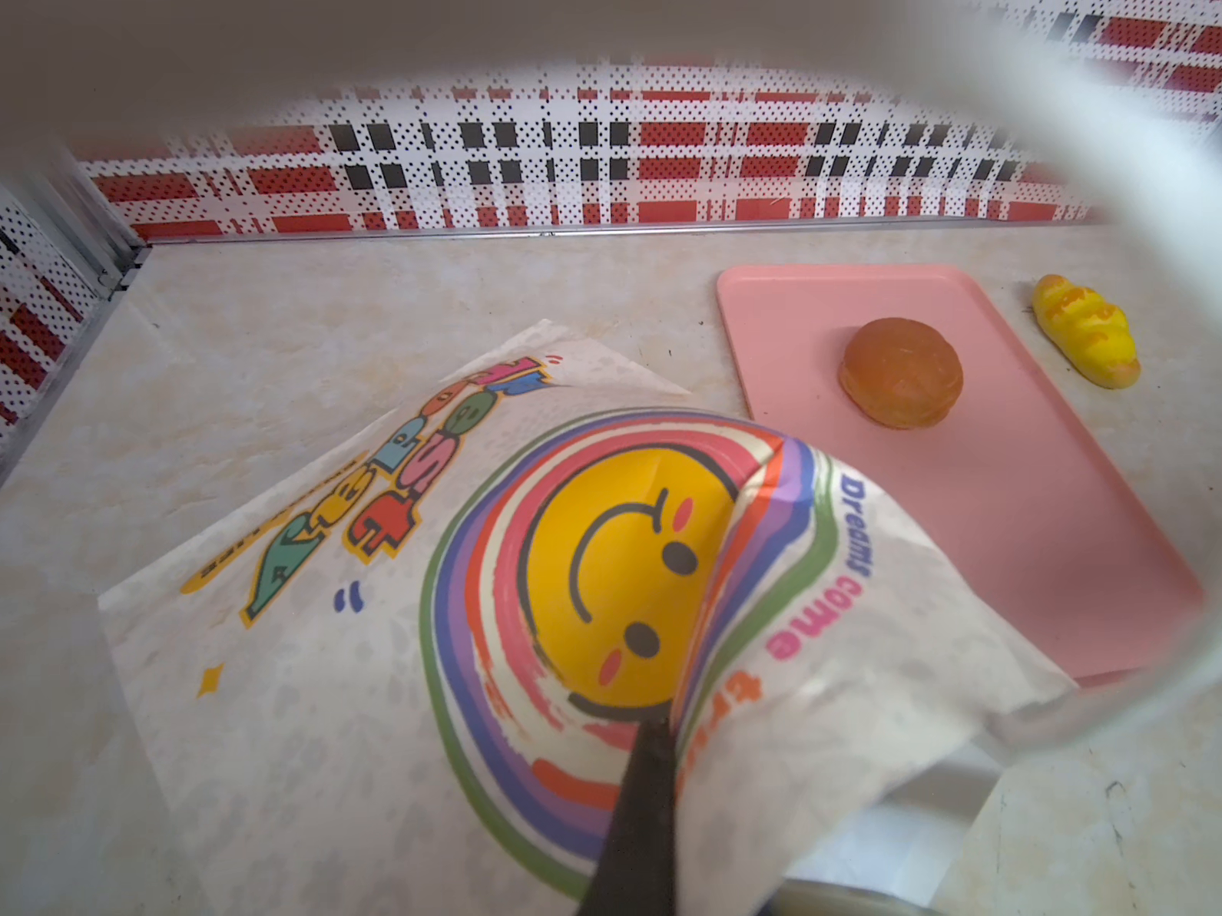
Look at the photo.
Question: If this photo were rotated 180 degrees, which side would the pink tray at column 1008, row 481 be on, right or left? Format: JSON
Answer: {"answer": "left"}

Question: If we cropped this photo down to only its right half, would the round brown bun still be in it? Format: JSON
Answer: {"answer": "yes"}

